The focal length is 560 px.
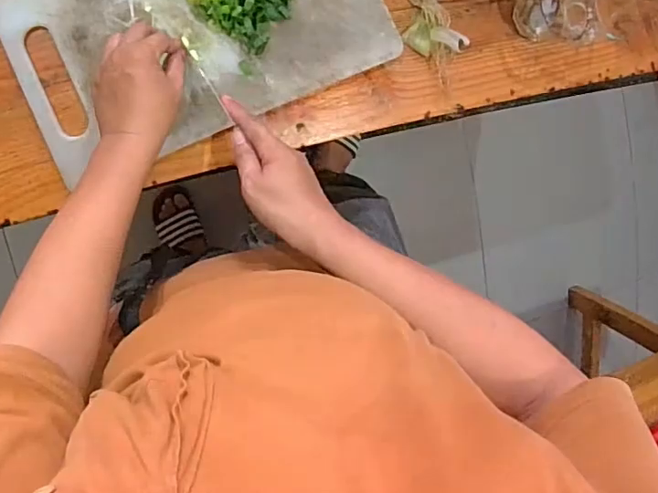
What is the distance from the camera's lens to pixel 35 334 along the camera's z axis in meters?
0.346

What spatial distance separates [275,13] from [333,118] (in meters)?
0.128

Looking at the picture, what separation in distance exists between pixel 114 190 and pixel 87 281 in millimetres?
78

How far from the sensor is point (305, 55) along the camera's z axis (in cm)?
57.4

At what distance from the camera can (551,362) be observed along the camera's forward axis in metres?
0.394

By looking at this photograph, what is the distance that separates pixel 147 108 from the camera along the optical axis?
449mm

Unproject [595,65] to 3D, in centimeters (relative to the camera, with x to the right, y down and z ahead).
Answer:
(37.6, -23.3, 67.4)

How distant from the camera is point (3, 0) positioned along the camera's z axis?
49.1 cm

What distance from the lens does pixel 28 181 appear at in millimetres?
541

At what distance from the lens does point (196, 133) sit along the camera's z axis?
1.854ft

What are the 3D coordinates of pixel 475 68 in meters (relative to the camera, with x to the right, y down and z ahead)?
(0.183, -0.205, 0.631)

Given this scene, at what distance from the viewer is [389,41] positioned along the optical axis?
0.586 meters

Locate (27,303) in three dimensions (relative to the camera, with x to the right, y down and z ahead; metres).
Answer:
(-0.209, 0.041, 0.352)

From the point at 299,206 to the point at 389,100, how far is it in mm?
214

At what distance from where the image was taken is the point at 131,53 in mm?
447
